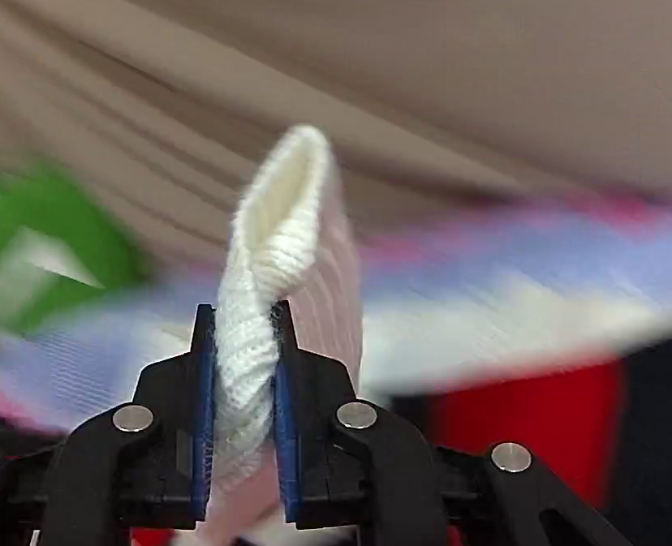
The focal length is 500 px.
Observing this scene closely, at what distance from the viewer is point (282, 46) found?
28.1 cm

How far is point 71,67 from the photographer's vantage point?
406mm

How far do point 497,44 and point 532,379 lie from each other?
170 mm

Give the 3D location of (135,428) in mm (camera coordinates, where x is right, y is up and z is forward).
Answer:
(-32, -27, 75)

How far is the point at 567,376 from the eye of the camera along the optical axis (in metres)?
0.228

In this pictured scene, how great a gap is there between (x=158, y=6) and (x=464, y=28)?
208 millimetres

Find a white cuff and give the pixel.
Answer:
(287, 204)

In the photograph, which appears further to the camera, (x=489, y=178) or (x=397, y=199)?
(x=397, y=199)

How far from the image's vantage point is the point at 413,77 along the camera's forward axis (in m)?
0.266

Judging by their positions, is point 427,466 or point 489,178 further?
point 489,178

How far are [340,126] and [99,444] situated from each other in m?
0.283

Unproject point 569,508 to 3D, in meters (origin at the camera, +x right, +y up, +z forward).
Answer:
(0.037, -0.037, 0.064)

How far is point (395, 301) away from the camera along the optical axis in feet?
1.088

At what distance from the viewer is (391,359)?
286mm

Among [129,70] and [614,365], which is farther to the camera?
[129,70]

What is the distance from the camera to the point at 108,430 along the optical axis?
7.4 centimetres

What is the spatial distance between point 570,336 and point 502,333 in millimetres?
39

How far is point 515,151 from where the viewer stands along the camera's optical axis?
0.944ft
